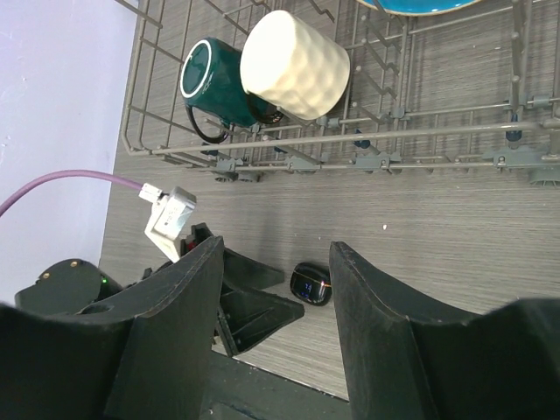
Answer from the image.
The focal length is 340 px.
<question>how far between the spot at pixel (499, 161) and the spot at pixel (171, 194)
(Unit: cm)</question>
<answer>Somewhere around 26.4 centimeters.</answer>
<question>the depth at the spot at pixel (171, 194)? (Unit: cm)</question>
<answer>I'd estimate 30.7 centimeters.</answer>
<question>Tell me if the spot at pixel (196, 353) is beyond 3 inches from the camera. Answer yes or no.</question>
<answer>Yes</answer>
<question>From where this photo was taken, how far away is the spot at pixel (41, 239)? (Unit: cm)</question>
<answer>Approximately 67.2 centimeters.</answer>
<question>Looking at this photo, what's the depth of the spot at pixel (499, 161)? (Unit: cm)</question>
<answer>Somewhere near 24.7 centimeters.</answer>
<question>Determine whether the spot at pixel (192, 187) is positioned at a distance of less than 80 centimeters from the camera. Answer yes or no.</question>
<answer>Yes</answer>
